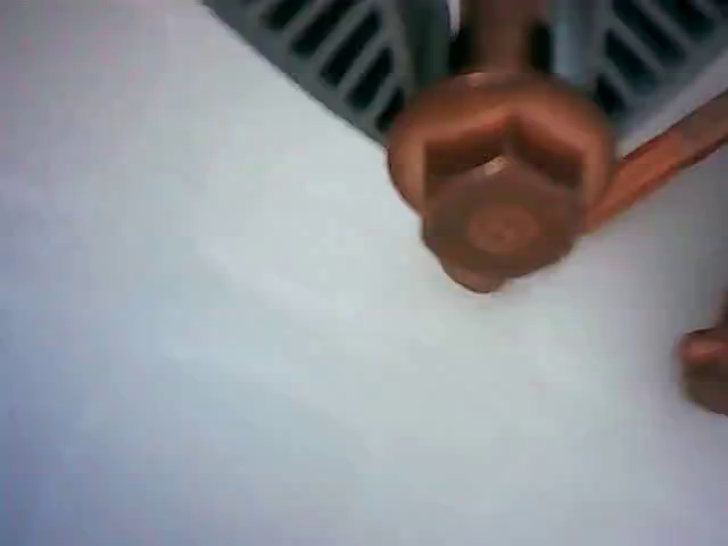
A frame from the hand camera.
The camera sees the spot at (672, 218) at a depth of 196 mm.
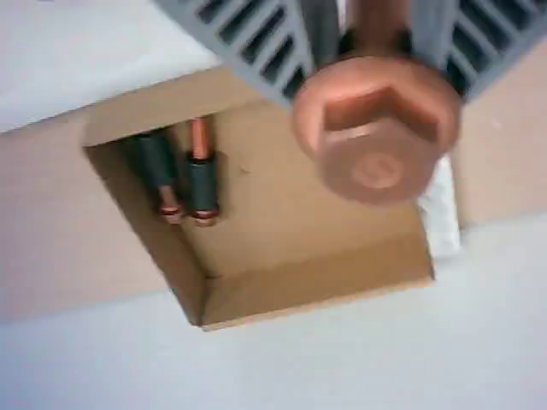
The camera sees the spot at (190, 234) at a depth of 388 mm.
